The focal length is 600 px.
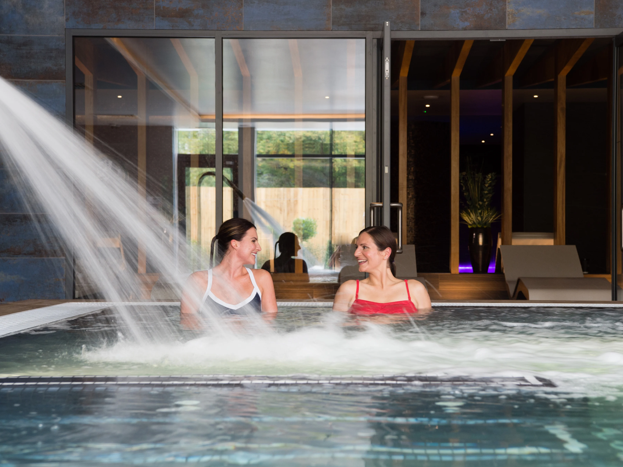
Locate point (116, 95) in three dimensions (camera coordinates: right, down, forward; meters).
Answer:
(-1.56, -1.10, 4.86)

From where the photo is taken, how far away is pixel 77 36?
4.73m

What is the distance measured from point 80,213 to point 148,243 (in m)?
0.62

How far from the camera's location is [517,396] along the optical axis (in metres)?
1.38

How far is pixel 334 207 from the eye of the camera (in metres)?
4.92

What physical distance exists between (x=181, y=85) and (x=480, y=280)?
4519 millimetres

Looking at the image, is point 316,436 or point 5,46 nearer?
point 316,436

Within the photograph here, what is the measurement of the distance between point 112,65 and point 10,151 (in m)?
1.04

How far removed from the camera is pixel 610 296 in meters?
4.95

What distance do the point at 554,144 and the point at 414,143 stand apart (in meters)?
2.83

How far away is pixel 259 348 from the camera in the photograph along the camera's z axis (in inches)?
87.9

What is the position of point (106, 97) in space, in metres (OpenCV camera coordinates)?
(-1.64, -1.08, 4.86)

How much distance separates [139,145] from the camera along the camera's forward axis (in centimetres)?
488

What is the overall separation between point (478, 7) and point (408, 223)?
550 centimetres

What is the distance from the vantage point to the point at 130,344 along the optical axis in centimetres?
226

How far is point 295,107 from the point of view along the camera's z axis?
4.91m

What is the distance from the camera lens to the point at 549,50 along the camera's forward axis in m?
8.10

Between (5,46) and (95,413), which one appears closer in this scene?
(95,413)

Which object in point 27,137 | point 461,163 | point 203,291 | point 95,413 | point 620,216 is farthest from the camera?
point 461,163

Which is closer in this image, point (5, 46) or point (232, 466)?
point (232, 466)

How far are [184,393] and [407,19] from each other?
3.94 m

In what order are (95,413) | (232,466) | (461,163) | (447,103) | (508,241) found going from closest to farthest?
(232,466)
(95,413)
(508,241)
(447,103)
(461,163)

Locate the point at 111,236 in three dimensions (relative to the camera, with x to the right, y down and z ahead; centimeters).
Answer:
(-178, 3, 539)
